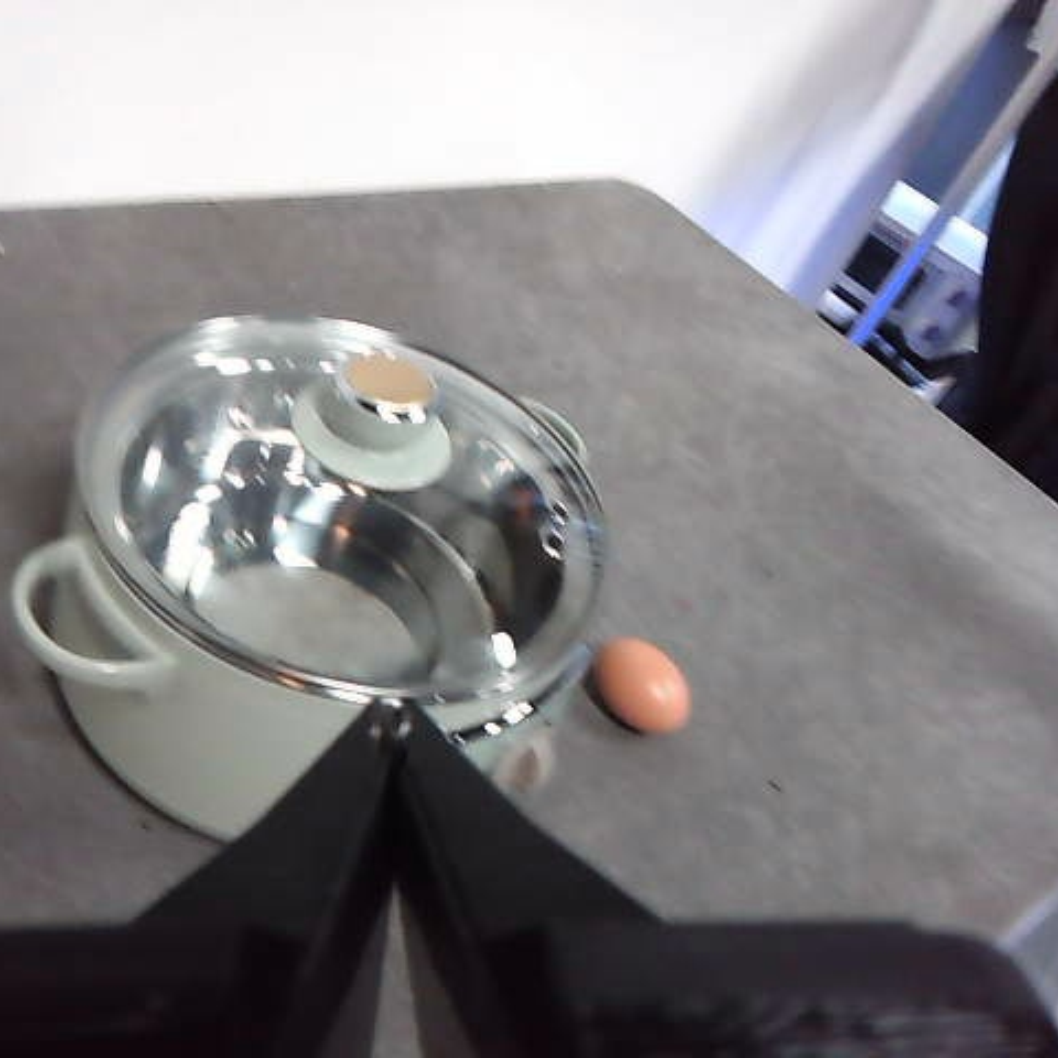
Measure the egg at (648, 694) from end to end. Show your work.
Real size: about 5.9 cm
Endpoints: (601, 648), (679, 725)
Size in the image = sqrt((679 - 601)^2 + (725 - 648)^2) = 110 px
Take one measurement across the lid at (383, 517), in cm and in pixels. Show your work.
Real size: about 23.9 cm
Endpoints: (78, 449), (601, 567)
Size in the image = sqrt((601 - 78)^2 + (567 - 449)^2) = 536 px
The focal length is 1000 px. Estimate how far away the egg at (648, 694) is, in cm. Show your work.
Depth = focal length * real size / size in the image = 1000 * 5.9 / 110 = 53.6 cm
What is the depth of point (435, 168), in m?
1.016
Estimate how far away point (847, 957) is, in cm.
5.5
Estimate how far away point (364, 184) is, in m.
0.976
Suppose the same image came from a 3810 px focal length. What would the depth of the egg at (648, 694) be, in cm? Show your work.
Depth = focal length * real size / size in the image = 3810 * 5.9 / 110 = 204.4 cm
